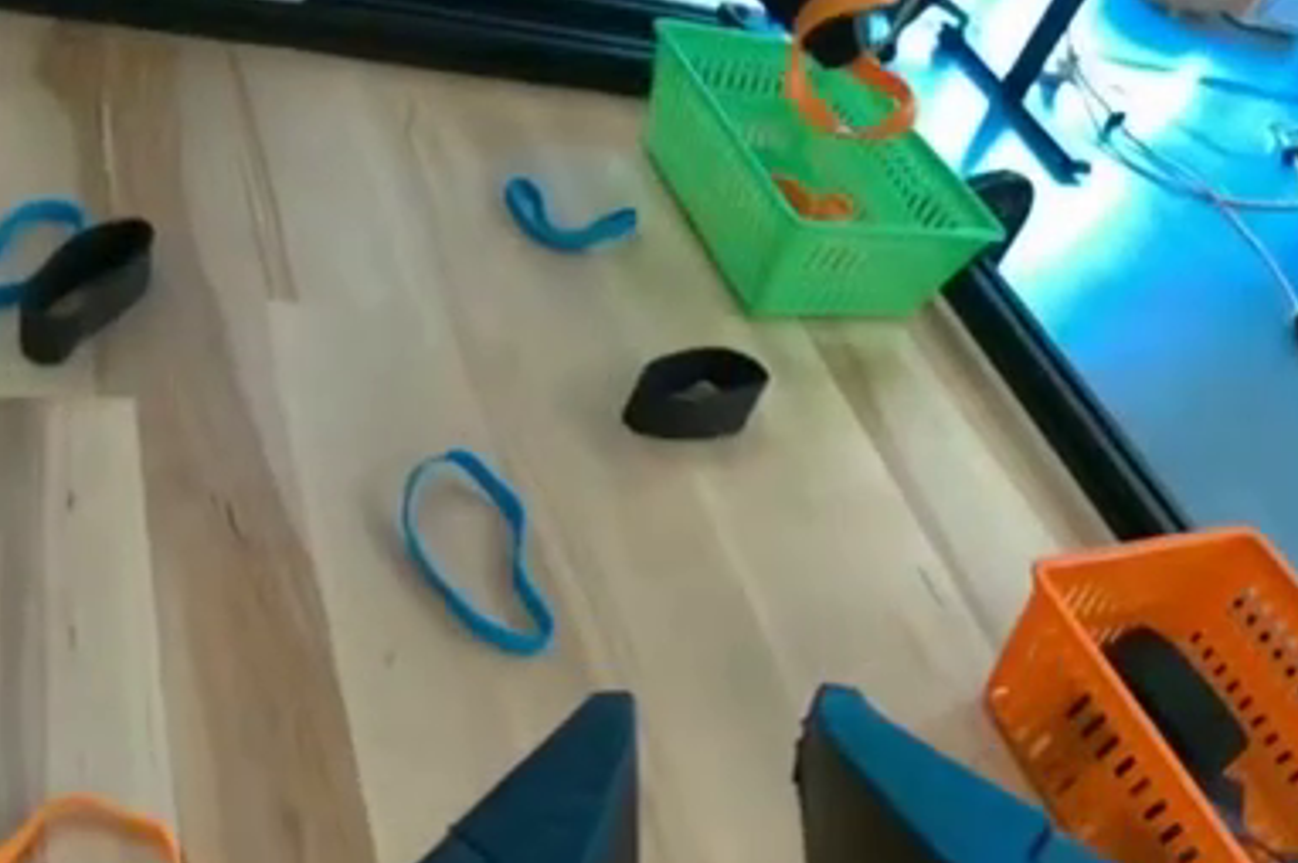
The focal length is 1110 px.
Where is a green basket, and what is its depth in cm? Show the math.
Position in the image: (807, 270)
Opposite edges: (657, 26), (912, 309)
Size in pixels = √((912 - 657)² + (309 - 26)²) = 381 px
Real size ≈ 16.8 cm
Depth = focal length · real size / size in pixels = 1110 · 16.8 / 381 = 48.9 cm
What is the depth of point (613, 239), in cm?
47.0
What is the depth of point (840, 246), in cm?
43.9
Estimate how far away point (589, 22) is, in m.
0.574
